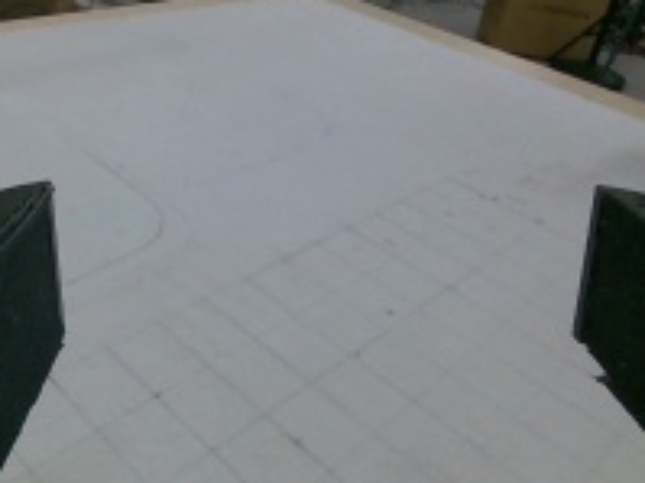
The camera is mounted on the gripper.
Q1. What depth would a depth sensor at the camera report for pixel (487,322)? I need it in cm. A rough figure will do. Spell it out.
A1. Twenty-six centimetres

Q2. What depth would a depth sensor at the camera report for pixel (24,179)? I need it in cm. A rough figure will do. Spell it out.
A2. Twenty-seven centimetres

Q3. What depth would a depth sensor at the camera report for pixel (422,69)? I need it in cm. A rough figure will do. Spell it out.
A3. Forty-eight centimetres

